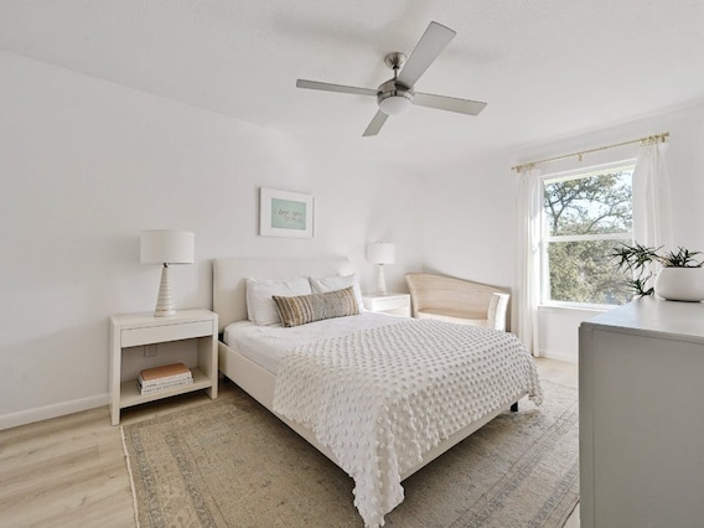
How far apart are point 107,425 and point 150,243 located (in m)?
1.27

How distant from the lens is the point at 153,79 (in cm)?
240

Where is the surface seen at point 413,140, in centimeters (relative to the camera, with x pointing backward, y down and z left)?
(-362, -141, -70)

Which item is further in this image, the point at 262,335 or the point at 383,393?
the point at 262,335

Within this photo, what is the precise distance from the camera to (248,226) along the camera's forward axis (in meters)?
3.17

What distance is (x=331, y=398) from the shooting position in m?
1.53

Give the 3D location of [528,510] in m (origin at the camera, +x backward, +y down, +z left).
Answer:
(-1.43, 1.11, -0.79)

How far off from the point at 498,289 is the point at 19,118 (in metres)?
4.67

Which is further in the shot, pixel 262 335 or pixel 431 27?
pixel 262 335

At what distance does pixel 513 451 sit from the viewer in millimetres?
1856

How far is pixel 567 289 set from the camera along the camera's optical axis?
362cm

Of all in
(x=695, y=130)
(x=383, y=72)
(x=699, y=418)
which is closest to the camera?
(x=699, y=418)

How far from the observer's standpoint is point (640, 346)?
2.56 ft

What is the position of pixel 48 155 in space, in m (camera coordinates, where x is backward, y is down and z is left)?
(-2.22, -0.76, 2.14)

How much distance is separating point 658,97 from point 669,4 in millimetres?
1306

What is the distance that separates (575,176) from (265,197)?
3.37m

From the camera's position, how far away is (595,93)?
2575mm

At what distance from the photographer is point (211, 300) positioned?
294cm

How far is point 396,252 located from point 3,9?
159 inches

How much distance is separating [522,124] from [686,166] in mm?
1406

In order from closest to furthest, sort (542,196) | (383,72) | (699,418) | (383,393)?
(699,418)
(383,393)
(383,72)
(542,196)

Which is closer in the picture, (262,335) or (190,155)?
(262,335)

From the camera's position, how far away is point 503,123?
312 centimetres
